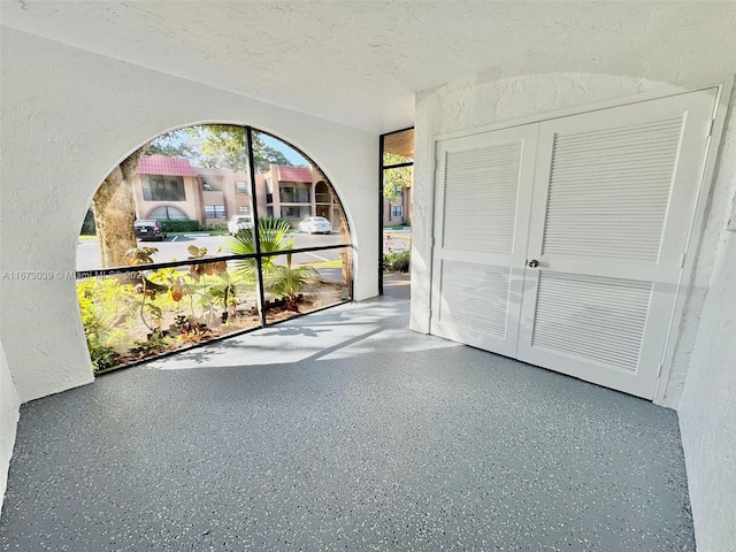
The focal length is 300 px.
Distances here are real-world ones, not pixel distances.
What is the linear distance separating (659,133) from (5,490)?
423 centimetres

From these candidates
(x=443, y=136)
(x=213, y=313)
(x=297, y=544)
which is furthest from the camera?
(x=213, y=313)

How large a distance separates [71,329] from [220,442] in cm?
159

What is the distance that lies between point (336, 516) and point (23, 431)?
212cm

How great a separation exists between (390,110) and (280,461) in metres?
3.57

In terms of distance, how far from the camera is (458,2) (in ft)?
5.69

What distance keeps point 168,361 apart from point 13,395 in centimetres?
98

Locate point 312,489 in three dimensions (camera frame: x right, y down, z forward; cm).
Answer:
(-28, 108, 153)

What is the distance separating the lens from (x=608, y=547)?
4.11 ft

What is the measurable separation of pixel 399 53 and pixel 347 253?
2784 millimetres

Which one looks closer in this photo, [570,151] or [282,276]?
[570,151]

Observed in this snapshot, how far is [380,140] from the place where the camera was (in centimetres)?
458

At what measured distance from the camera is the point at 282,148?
11.8ft

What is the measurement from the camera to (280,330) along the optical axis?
12.1ft

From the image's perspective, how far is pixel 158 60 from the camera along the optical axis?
232cm

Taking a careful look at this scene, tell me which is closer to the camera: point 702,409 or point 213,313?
point 702,409

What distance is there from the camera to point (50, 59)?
6.65 feet

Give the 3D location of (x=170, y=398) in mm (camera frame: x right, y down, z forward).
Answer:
(-1505, 934, 2301)

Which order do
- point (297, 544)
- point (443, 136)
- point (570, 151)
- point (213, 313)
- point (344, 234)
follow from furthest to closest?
point (344, 234) → point (213, 313) → point (443, 136) → point (570, 151) → point (297, 544)

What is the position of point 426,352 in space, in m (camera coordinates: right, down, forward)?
(0.58, 0.77, 3.03)

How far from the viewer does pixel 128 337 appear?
2.87 meters

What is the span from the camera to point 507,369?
266cm

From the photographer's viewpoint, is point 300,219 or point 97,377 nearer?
point 97,377
